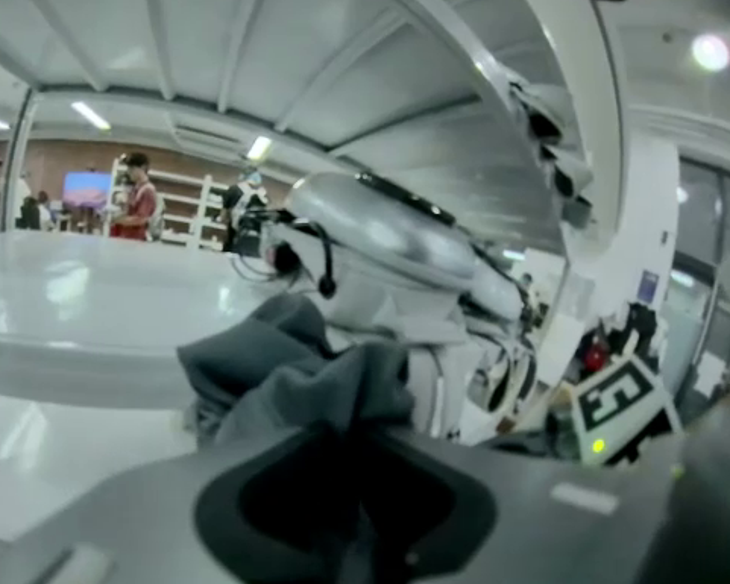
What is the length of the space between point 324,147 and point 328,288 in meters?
0.617

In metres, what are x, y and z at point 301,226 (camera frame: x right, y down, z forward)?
(-0.090, -0.096, 0.317)

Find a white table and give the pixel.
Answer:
(34, 304)

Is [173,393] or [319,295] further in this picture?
[319,295]

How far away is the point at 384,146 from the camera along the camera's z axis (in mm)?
587

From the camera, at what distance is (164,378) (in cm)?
11.8

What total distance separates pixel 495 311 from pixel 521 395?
37.1 cm

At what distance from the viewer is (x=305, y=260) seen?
12.09 inches

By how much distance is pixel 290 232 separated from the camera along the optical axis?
0.323 metres

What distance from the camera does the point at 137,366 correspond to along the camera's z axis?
0.106 meters

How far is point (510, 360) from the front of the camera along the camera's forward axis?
49.4 centimetres

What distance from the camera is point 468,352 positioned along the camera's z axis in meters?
0.411

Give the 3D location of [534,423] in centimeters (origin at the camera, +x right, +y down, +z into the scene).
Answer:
(160.9, 117.1, 168.4)

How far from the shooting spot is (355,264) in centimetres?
27.0

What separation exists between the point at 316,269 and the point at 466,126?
0.387m

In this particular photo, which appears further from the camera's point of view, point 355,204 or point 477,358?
point 477,358

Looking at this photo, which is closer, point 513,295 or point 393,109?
point 393,109

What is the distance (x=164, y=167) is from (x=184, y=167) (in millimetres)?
371

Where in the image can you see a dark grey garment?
[307,370]
